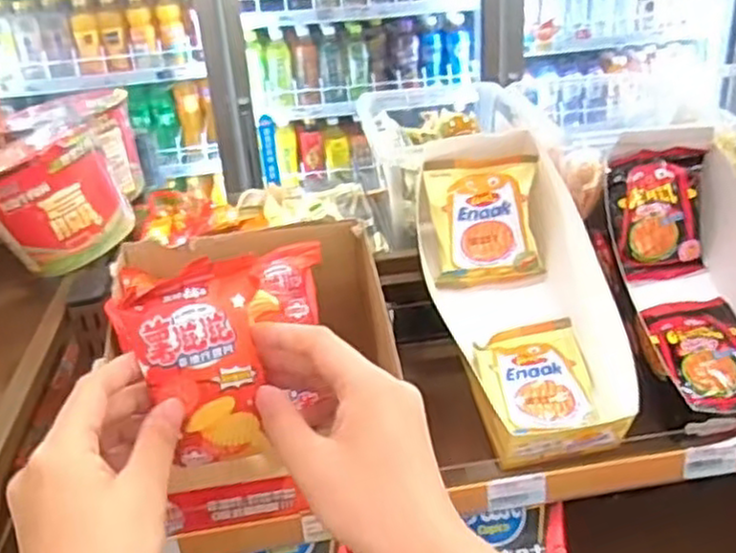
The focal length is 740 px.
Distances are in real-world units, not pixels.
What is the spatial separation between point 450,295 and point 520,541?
201mm

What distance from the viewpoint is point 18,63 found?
199.2cm

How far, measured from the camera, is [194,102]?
7.278 feet

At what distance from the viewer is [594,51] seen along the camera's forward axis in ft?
7.374

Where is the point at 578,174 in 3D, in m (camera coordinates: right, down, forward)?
(0.203, -0.098, 0.712)

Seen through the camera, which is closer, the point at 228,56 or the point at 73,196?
the point at 73,196

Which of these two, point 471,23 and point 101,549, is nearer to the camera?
point 101,549

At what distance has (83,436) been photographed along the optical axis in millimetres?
348

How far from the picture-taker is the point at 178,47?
198.9 cm

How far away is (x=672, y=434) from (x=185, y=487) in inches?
13.16

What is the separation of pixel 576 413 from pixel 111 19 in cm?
185.9

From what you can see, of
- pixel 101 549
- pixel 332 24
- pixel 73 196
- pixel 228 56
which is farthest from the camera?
pixel 332 24

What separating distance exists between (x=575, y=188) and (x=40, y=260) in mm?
505

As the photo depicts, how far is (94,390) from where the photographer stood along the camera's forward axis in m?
0.362

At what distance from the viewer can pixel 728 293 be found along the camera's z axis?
0.599 metres

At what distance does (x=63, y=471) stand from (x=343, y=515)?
129 mm

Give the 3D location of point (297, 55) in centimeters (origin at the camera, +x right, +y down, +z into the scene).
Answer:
(-20.1, -63.0, 211.2)

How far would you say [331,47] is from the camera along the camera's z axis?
210.8 centimetres

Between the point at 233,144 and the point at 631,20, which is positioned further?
the point at 631,20

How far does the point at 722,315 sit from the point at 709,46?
78.38 inches

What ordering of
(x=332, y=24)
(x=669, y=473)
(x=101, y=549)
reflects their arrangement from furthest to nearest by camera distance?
(x=332, y=24) → (x=669, y=473) → (x=101, y=549)

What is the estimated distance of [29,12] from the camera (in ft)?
6.436

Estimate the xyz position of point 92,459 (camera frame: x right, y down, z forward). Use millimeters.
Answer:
(-129, 85, 344)
